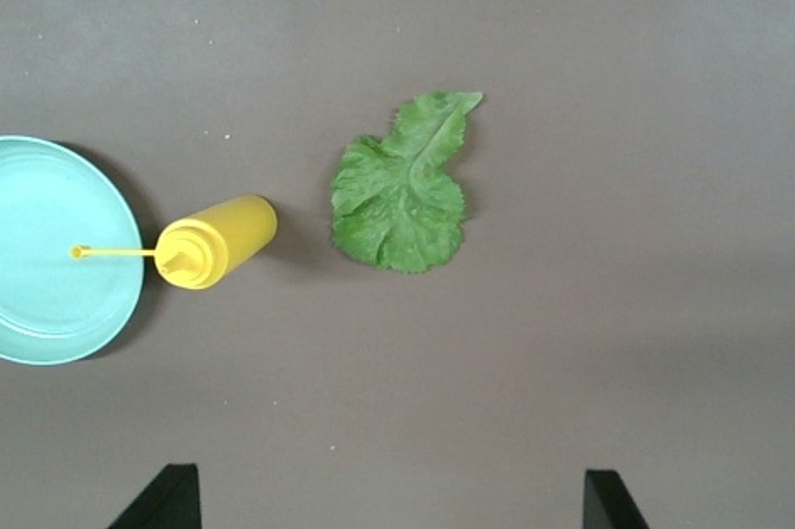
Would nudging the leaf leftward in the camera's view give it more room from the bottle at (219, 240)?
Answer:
No
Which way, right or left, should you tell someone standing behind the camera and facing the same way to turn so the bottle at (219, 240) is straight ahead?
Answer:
Left
